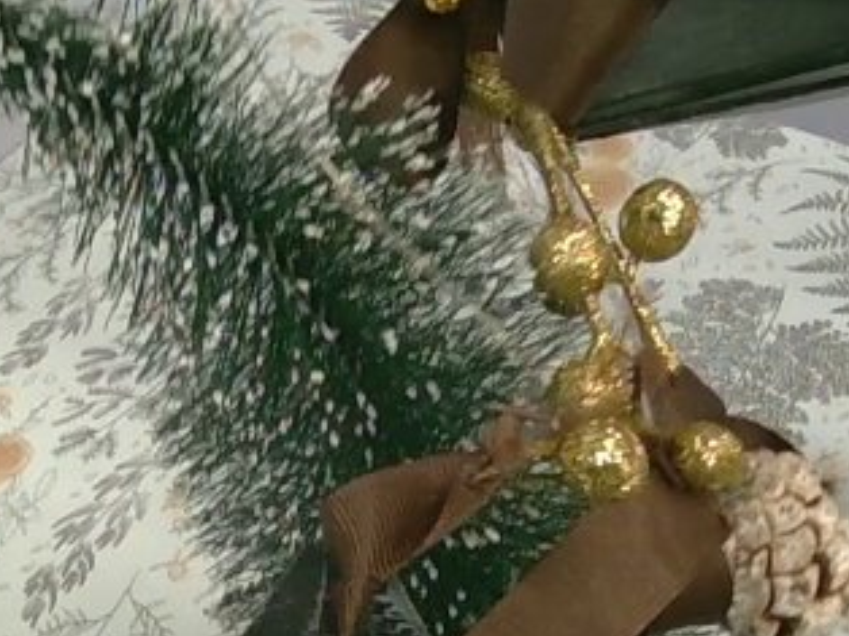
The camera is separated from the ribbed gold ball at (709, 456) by 17 centimetres.
